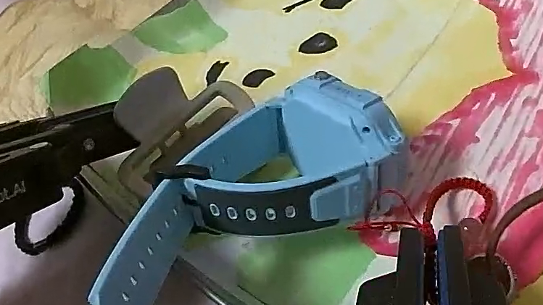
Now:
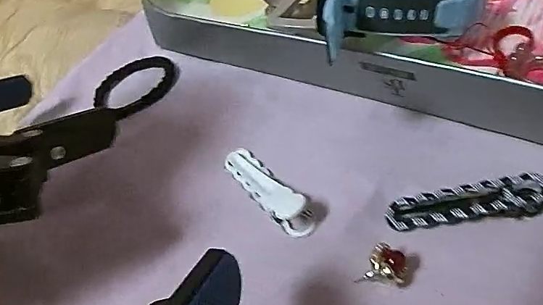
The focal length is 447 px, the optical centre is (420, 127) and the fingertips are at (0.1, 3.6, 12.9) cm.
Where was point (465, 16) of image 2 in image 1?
[362, 200]
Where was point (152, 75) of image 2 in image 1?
[63, 207]
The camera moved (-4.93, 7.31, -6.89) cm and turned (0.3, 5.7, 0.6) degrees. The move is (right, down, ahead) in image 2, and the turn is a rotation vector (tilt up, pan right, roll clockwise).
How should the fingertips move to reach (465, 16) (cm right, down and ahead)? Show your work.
Match in image 1: (362, 200)
Lens distortion: small
Without the rotation = (362, 200) rotated by (-0.3, -5.7, -0.6) degrees = (317, 205)
Shift in y = 205 - 16 = 189 px
Pixels from centre = 205 - 127 = 78 px
Depth = (focal length * move down - pixels from centre * move ahead) / shift = (447 * 7.31 - 78 * (-6.89)) / 189 = (3267.57 - (-537.42)) / 189 = 3804.99 / 189 = 20.1 cm
Right of the camera: about 2.1 cm
Down from the camera: about -5.2 cm
Offset = (right, down, depth) - fingertips = (2.1, -5.2, 20.1) - (0.1, 3.6, 12.9) = (2.0, -8.8, 7.2) cm
If I closed now, would that point be between the fingertips? no
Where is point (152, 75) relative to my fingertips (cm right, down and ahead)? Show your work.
Match in image 1: (63, 207)
Lens distortion: too large to triangulate
Depth: about 23.1 cm
Right of the camera: about -16.0 cm
Down from the camera: about -3.1 cm
Offset = (right, down, depth) - fingertips = (-16.0, -3.1, 23.1) - (0.1, 3.6, 12.9) = (-16.1, -6.7, 10.2) cm
If I closed now, would that point be between the fingertips? no
